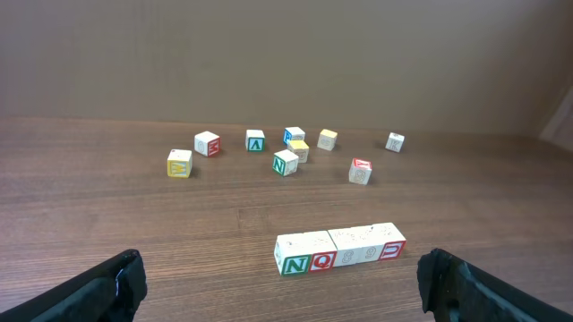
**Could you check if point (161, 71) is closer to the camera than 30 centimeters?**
nope

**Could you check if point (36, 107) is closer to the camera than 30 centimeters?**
nope

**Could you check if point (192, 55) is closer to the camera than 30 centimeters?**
nope

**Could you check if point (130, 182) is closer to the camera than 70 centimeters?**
yep

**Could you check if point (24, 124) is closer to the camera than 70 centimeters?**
yep

